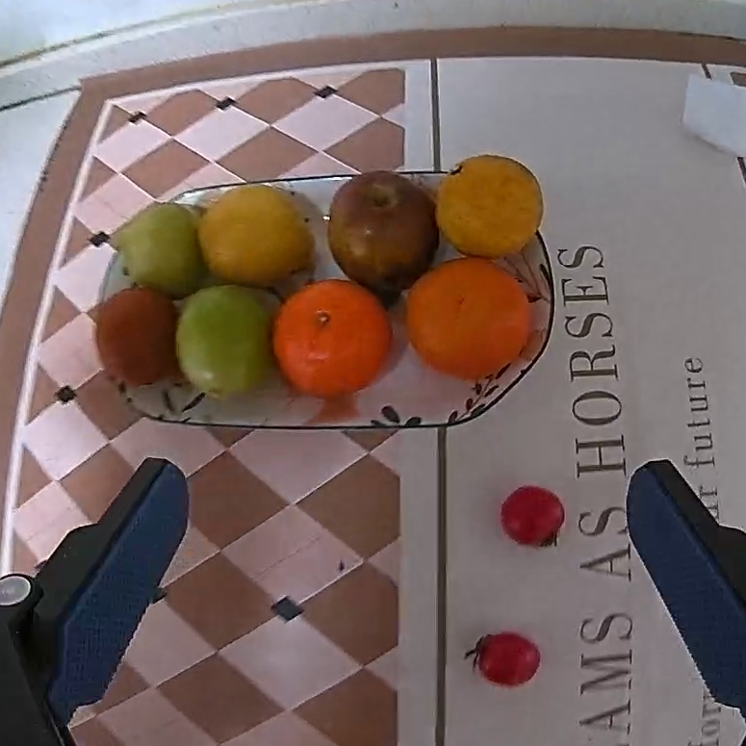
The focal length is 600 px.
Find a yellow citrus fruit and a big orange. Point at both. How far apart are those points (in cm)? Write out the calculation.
Yellow citrus fruit: pixel (492, 198), depth ≈ 29.9 cm
Big orange: pixel (470, 320), depth ≈ 29.3 cm
Gap in the image plane ≈ 6.3 cm
Depth gap = 29.9 − 29.3 = 0.6 cm
Total distance = √(gap in the image plane² + depth gap²) = √(6.3² + 0.6²) = 6.3 cm
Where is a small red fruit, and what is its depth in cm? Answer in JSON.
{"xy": [529, 515], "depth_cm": 28.3}
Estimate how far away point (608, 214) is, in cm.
37.6
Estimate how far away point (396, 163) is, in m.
0.408
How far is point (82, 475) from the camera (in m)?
0.334
